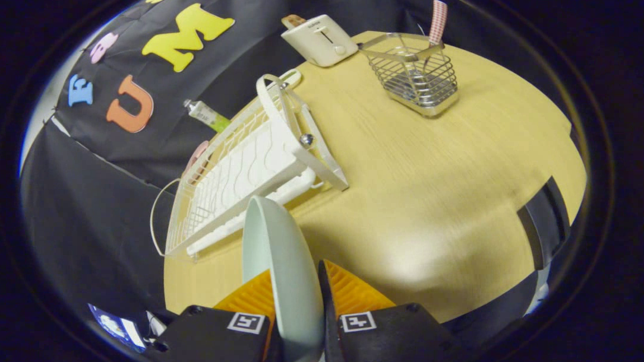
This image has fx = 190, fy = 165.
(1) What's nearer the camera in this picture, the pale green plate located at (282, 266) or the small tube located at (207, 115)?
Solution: Looks like the pale green plate.
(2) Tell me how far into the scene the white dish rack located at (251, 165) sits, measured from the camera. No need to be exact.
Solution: 0.35m.
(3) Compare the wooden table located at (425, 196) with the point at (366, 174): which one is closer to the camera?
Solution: The wooden table located at (425, 196) is nearer the lens.
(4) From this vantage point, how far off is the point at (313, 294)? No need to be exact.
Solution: 0.08m, roughly.
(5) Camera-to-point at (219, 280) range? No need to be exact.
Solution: Estimated at 0.25m.
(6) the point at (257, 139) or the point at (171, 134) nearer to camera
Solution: The point at (257, 139) is closest.
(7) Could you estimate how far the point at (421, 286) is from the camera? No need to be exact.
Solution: Approximately 0.11m.
